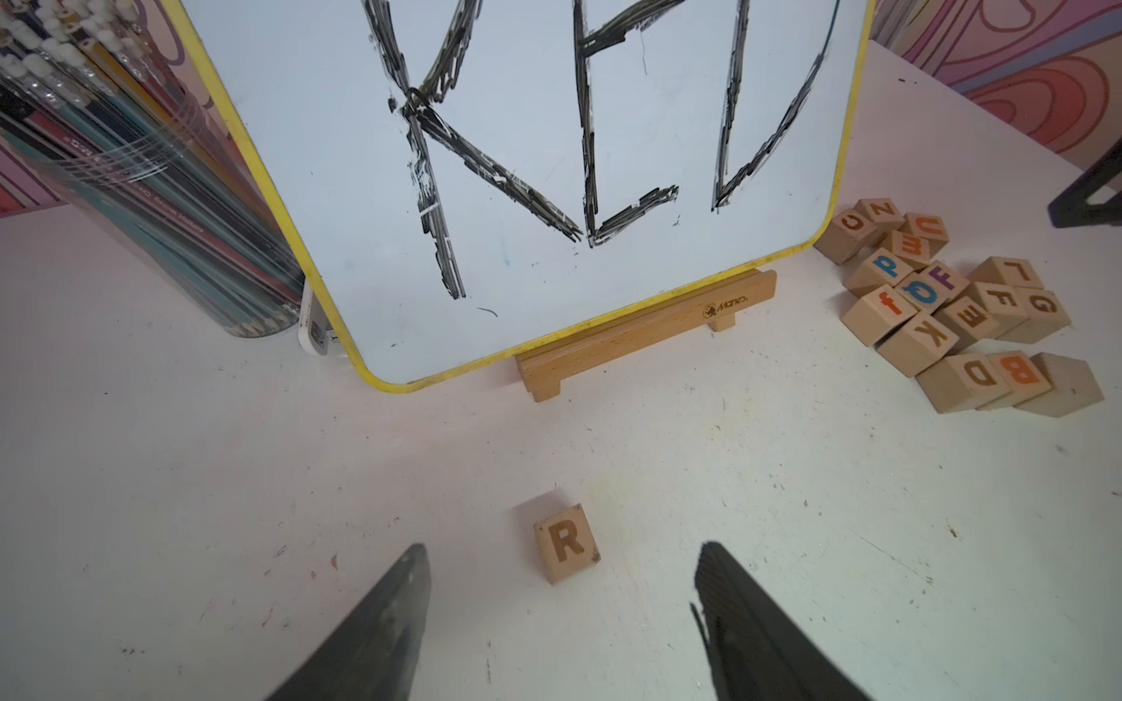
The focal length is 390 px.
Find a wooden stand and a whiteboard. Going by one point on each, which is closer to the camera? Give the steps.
Wooden stand: at (710, 305), depth ≈ 26.4 cm
Whiteboard: at (430, 132), depth ≈ 18.1 cm
Compare the depths: 18.1 < 26.4
Closer to the camera: whiteboard
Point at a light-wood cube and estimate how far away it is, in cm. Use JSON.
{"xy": [960, 383], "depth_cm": 27.0}
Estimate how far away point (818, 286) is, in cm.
34.3
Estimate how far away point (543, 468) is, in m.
0.26
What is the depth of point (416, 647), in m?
0.09
